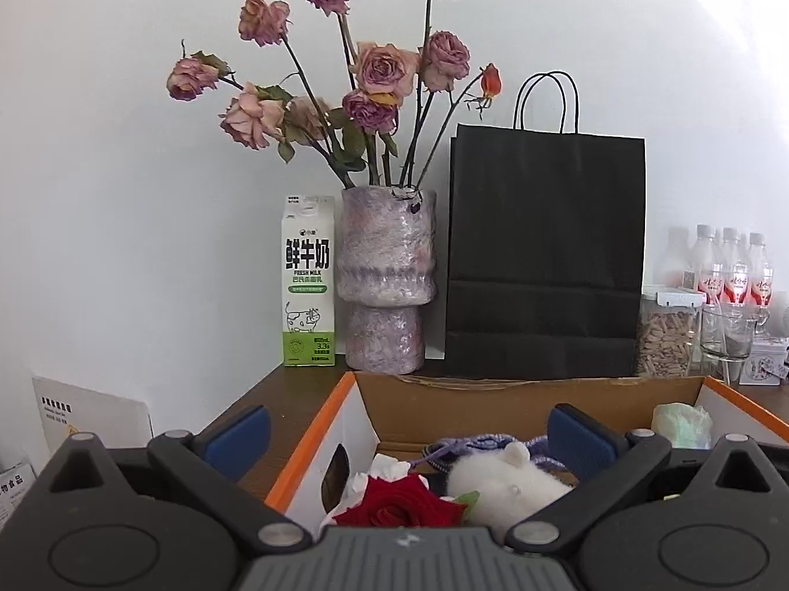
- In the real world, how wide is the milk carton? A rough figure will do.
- 0.07 meters
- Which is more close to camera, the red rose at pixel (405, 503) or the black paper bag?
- the red rose
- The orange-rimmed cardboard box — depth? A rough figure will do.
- 0.36 meters
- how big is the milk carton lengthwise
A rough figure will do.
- 0.23 meters
